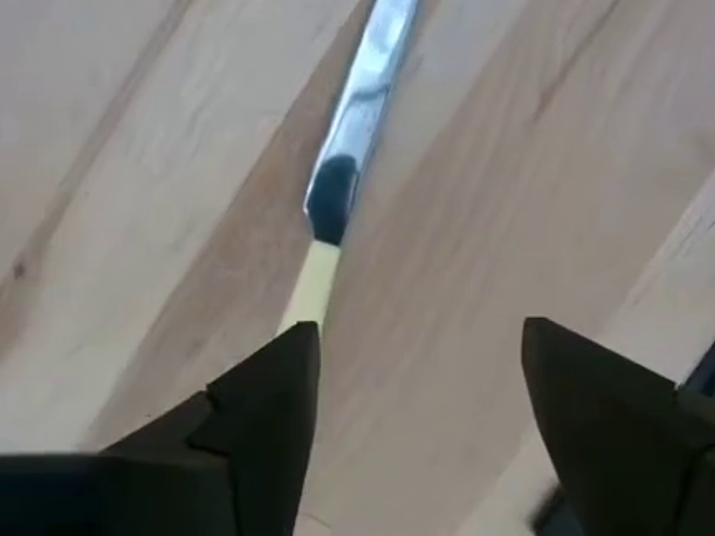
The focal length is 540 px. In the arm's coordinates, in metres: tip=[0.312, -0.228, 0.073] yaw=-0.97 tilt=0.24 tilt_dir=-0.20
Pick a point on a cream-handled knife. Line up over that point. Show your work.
Cream-handled knife: at (336, 224)
Going straight down, the gripper lands at: (358, 258)
Gap right in the image ≈ -0.007 m
Gap up in the image ≈ 0.013 m
Image right, in the arm's axes = (cos(yaw), sin(yaw)) = (cos(-0.97), sin(-0.97)) = (0.565, -0.825)
Image up, in the arm's axes = (-sin(yaw), cos(yaw)) = (0.825, 0.565)
Move = gap right × image right + gap up × image up = -0.007 × (0.565, -0.825) + 0.013 × (0.825, 0.565) = (0.007, 0.013) m
Goal = tip + move = (0.312, -0.228) + (0.007, 0.013) = (0.319, -0.215) m
Distance to move = √(0.007² + 0.013²) = 0.015 m
Lined up already (within 0.02 m)? 0.015 < 0.02, so yes
